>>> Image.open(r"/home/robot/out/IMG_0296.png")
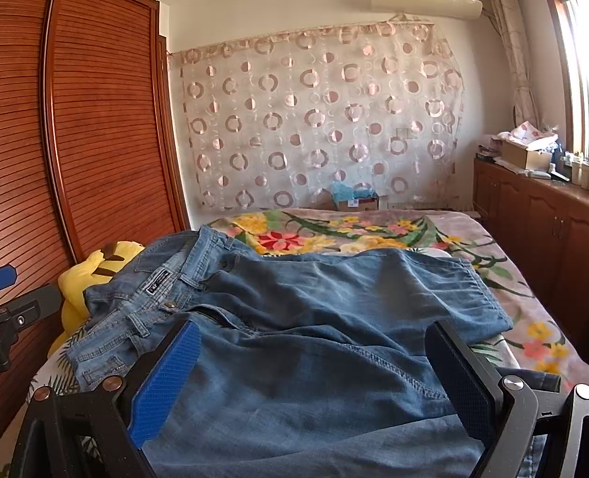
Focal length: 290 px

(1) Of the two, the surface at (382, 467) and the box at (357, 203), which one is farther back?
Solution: The box at (357, 203).
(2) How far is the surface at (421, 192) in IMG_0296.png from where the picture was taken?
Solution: Around 1.98 m.
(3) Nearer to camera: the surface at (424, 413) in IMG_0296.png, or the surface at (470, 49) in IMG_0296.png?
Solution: The surface at (424, 413) in IMG_0296.png.
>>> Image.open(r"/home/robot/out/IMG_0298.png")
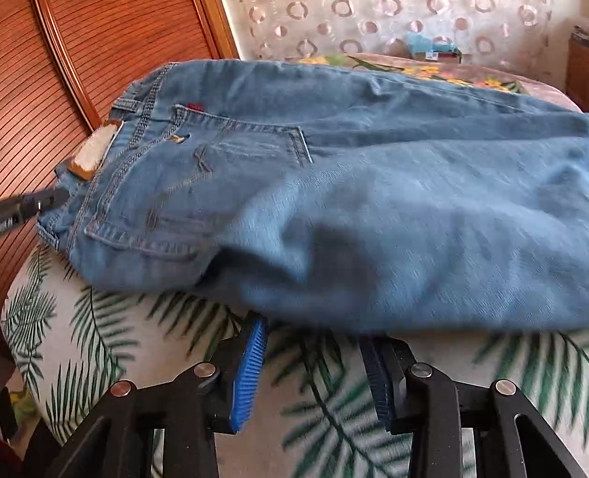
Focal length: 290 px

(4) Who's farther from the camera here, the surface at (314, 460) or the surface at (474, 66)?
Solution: The surface at (474, 66).
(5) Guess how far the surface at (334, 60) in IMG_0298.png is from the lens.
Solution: Around 1.17 m.
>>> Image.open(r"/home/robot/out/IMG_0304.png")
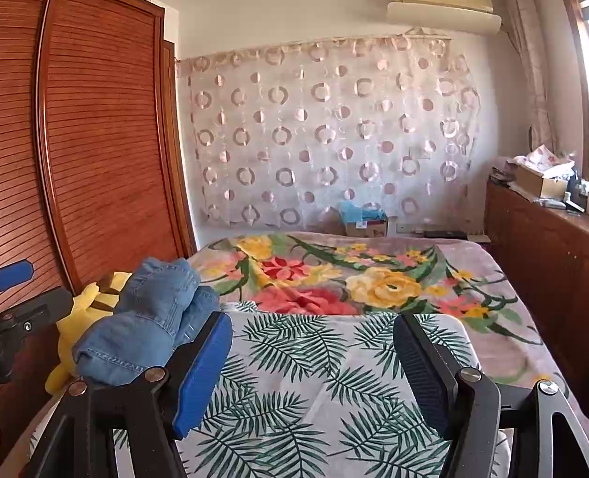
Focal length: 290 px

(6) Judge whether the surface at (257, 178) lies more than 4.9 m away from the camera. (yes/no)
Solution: No.
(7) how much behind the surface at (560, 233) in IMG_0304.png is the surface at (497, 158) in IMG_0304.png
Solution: Around 0.69 m.
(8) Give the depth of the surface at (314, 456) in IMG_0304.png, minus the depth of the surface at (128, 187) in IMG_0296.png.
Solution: -0.85 m.
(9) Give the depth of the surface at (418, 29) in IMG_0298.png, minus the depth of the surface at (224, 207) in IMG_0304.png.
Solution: -1.08 m.
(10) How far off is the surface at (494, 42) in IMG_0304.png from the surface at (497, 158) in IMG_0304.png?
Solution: Around 0.97 m.
